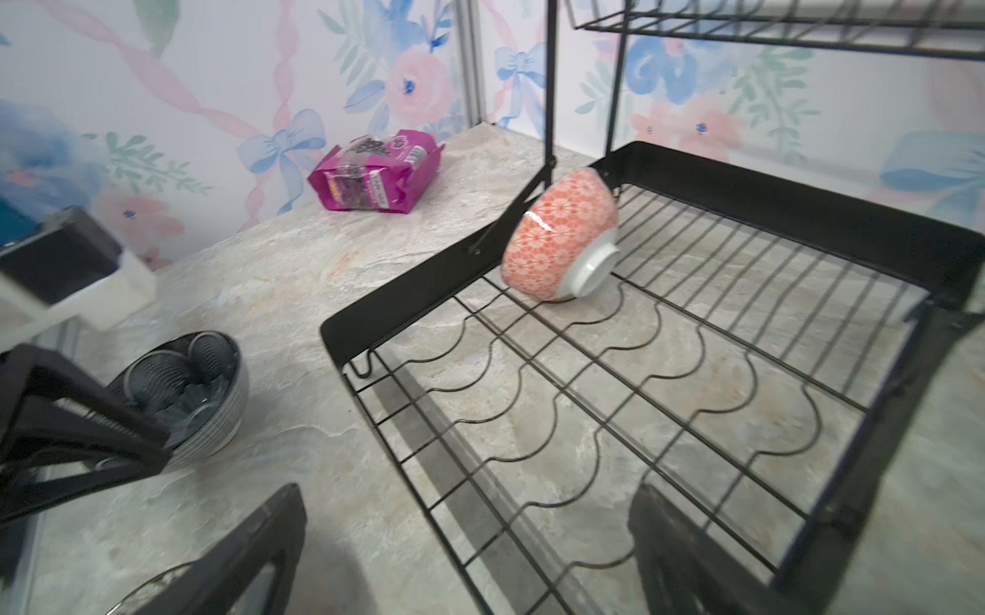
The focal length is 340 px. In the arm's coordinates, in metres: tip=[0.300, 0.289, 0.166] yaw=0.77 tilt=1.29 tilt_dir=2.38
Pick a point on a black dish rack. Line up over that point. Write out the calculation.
Black dish rack: at (853, 276)
Spot straight below the gripper: (501, 609)
Offset right in the picture ≈ 0.332 m
Offset up in the picture ≈ 0.216 m
Picture right, in the arm's axes = (cos(yaw), sin(yaw)) = (cos(0.77), sin(0.77)) = (0.718, 0.696)
Picture up, in the arm's axes = (-sin(yaw), cos(yaw)) = (-0.696, 0.718)
Move = offset right · picture right + offset up · picture up = 0.332 · (0.718, 0.696) + 0.216 · (-0.696, 0.718) = (0.088, 0.386) m
New position = tip + move = (0.300, 0.289) + (0.088, 0.386) = (0.388, 0.675) m
Distance to move = √(0.088² + 0.386²) = 0.396 m
Lined up before the move (within 0.02 m)? 0.396 ≥ 0.02, so no
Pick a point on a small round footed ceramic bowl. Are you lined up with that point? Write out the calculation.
Small round footed ceramic bowl: at (562, 252)
Spot straight below the gripper: (501, 609)
Offset right in the picture ≈ 0.062 m
Offset up in the picture ≈ 0.189 m
Picture right, in the arm's axes = (cos(yaw), sin(yaw)) = (cos(0.77), sin(0.77)) = (0.718, 0.696)
Picture up, in the arm's axes = (-sin(yaw), cos(yaw)) = (-0.696, 0.718)
Move = offset right · picture right + offset up · picture up = 0.062 · (0.718, 0.696) + 0.189 · (-0.696, 0.718) = (-0.087, 0.179) m
New position = tip + move = (0.300, 0.289) + (-0.087, 0.179) = (0.213, 0.468) m
Distance to move = √((-0.087)² + 0.179²) = 0.199 m
Lined up (within 0.02 m)? 0.199 ≥ 0.02, so no
